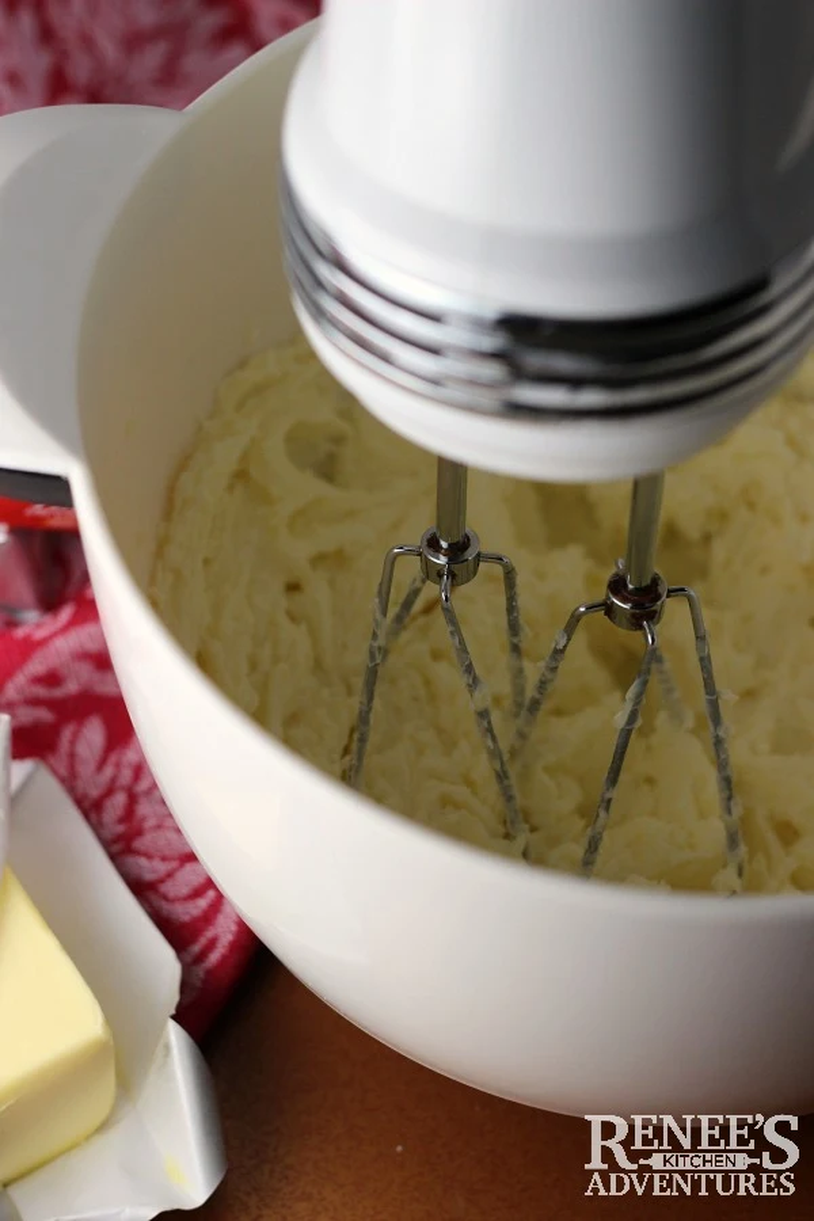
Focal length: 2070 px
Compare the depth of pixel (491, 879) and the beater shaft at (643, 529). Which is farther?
the beater shaft at (643, 529)
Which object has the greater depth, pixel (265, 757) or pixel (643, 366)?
pixel (265, 757)
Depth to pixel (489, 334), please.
approx. 36.1 cm
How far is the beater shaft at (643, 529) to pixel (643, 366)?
approx. 11.3 cm
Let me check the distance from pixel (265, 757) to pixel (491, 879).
approx. 5.3 cm
